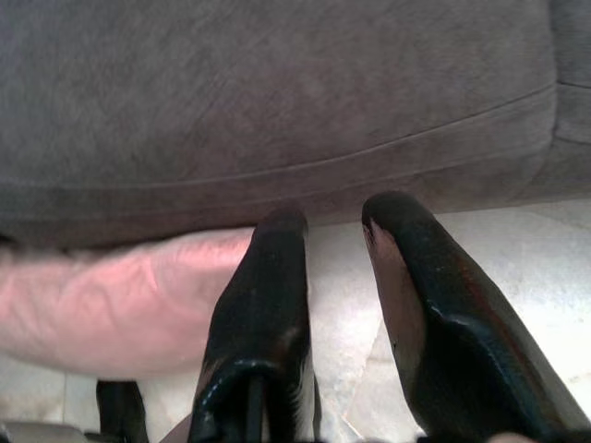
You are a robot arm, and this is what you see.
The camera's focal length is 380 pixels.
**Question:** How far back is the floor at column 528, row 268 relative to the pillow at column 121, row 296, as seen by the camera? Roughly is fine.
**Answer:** roughly 23cm

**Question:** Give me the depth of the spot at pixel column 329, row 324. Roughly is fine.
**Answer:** roughly 62cm

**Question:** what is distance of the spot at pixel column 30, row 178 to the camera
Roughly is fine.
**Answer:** roughly 30cm

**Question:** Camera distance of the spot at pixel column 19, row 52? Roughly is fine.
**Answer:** roughly 28cm

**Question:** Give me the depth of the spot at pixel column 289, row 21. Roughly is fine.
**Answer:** roughly 26cm

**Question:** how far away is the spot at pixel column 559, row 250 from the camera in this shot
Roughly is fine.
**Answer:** roughly 61cm

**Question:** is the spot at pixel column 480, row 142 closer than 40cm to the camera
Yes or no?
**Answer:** yes

